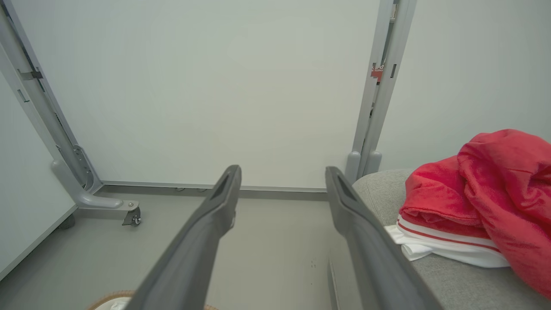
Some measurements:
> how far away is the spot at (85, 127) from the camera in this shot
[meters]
~0.690m
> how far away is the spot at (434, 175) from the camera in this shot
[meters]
~0.264m
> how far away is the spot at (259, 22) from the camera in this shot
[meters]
~0.515m
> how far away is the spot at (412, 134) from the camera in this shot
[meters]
~0.640m
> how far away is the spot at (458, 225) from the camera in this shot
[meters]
~0.241m
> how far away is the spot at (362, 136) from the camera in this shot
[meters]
~0.653m
